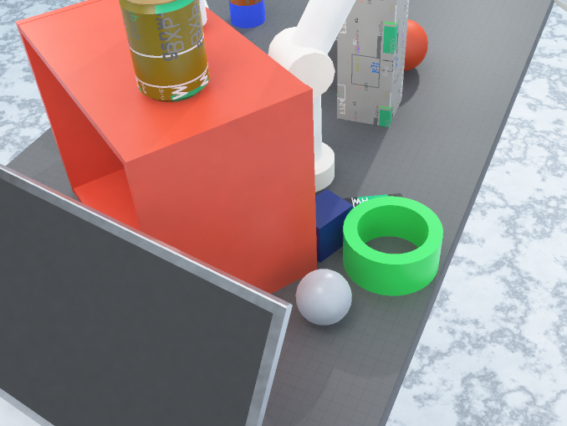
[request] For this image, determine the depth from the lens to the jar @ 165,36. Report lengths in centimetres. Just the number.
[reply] 56.9
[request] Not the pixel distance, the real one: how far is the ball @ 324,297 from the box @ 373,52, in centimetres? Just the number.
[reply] 36.9
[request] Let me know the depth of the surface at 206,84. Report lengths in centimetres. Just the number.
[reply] 63.5
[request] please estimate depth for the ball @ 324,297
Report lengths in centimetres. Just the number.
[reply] 68.2
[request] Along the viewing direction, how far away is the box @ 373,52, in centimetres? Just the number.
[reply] 90.1
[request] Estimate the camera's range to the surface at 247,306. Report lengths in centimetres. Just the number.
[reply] 49.2
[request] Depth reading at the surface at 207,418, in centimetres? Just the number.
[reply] 52.8
